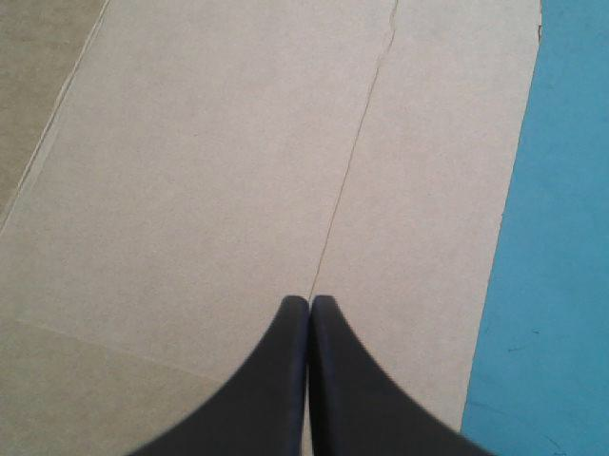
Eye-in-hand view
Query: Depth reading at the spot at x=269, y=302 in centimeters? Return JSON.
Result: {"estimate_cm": 27.8}
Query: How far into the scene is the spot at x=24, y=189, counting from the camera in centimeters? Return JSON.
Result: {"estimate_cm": 29.3}
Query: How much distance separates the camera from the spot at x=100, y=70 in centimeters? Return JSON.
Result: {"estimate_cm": 31.4}
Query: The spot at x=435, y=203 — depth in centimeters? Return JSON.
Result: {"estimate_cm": 29.4}
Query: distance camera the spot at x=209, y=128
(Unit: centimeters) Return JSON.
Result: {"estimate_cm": 30.5}
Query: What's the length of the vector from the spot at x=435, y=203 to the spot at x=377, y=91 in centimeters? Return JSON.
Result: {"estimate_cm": 8.4}
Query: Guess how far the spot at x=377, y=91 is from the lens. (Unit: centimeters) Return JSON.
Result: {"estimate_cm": 31.4}
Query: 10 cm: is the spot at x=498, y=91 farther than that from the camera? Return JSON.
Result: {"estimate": true}
